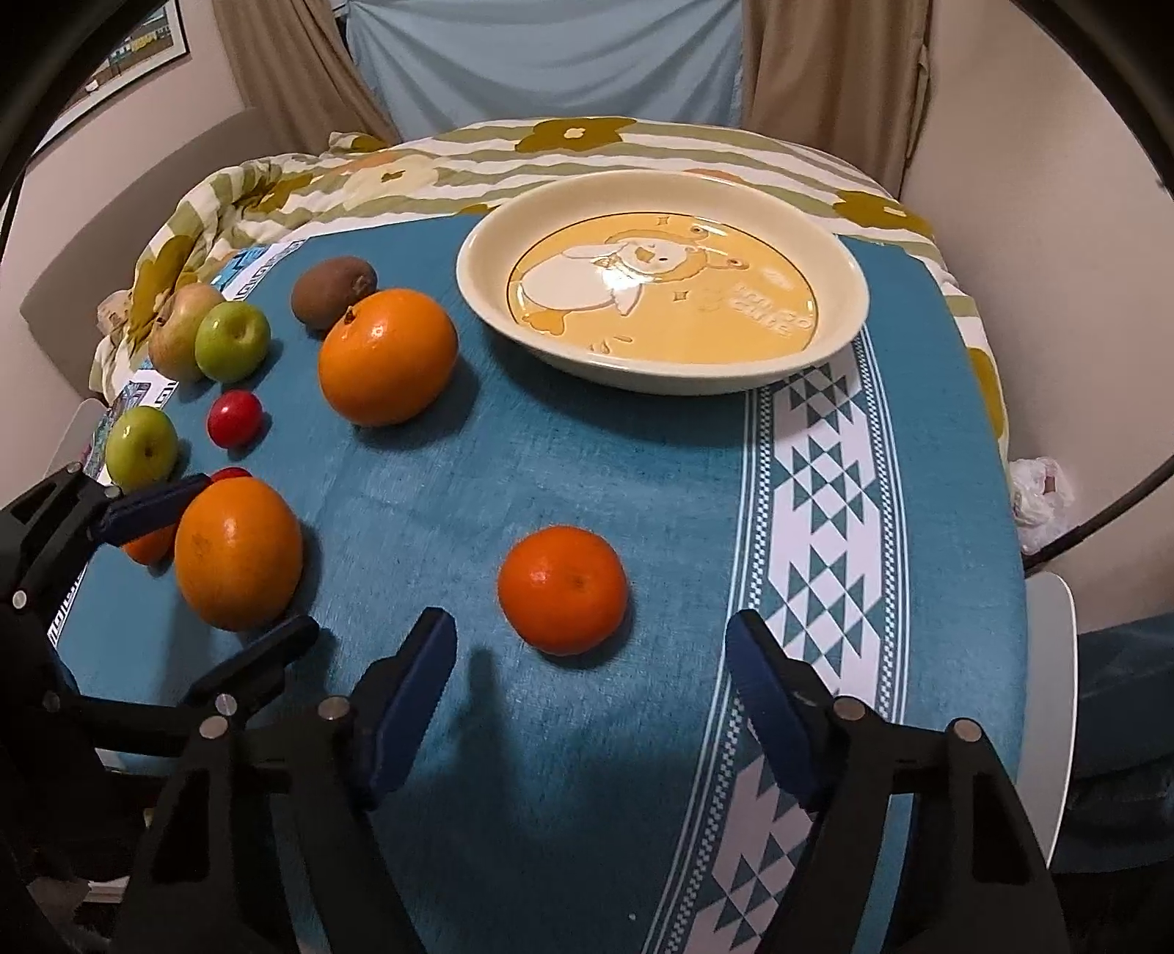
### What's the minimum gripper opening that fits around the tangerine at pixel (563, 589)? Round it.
approximately 4 centimeters

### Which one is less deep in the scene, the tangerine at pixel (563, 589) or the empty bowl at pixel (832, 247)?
the tangerine

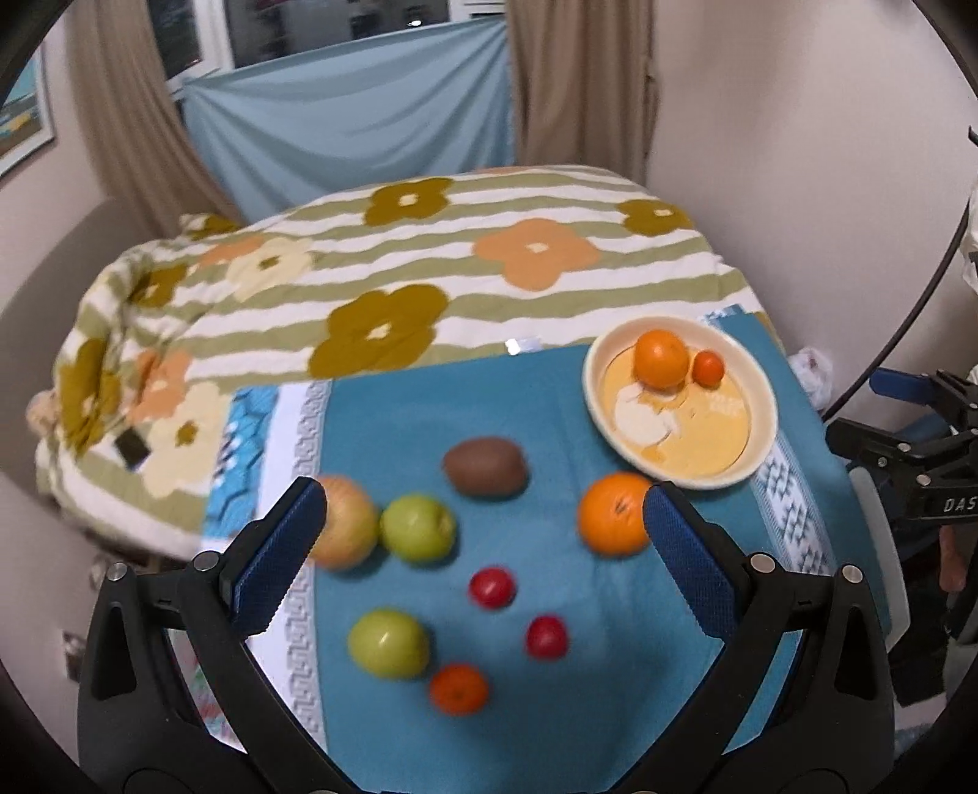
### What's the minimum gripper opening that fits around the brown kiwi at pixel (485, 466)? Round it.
approximately 7 centimeters

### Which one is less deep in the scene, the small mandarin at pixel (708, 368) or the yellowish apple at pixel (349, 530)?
the yellowish apple

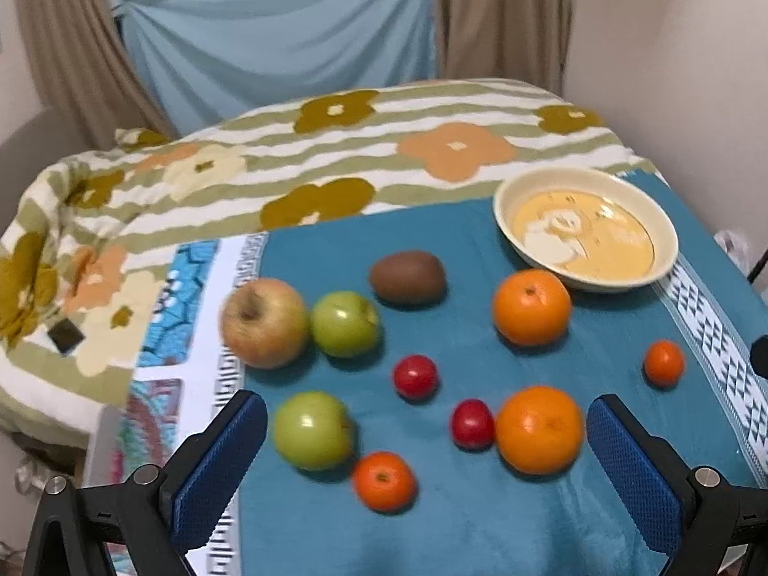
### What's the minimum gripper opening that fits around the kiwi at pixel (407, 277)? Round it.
approximately 7 centimeters

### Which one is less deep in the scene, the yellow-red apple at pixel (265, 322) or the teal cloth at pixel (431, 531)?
the teal cloth

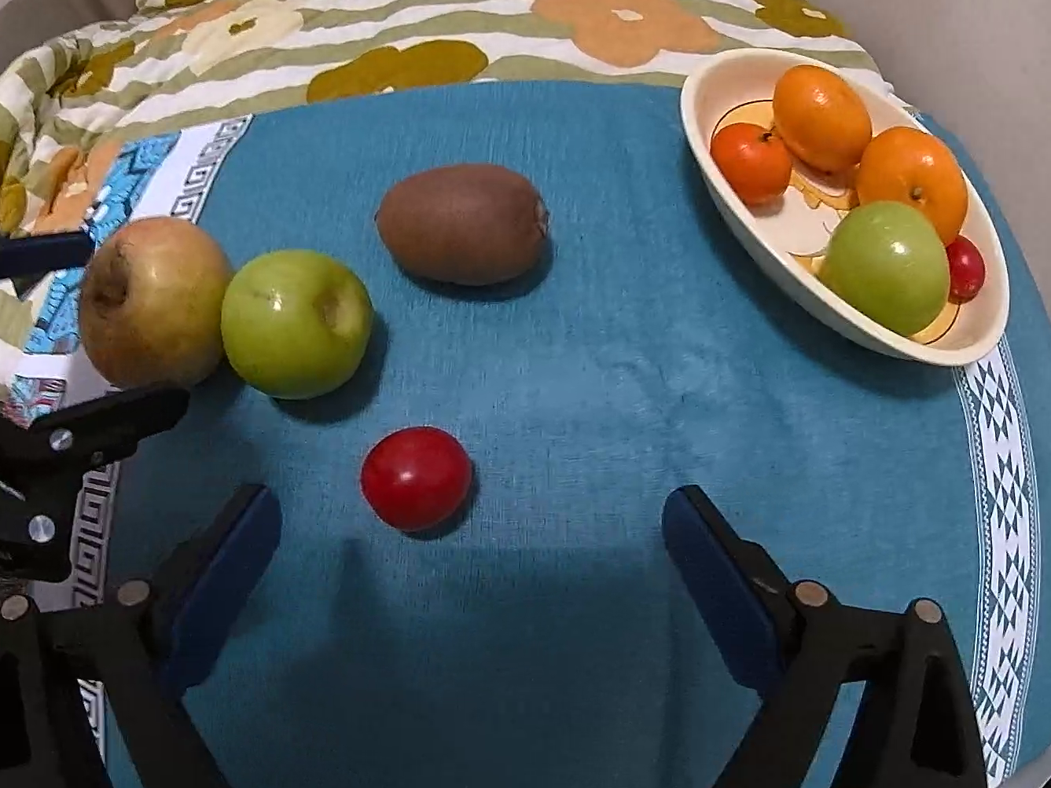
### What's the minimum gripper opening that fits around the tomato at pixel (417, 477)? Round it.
approximately 3 centimeters

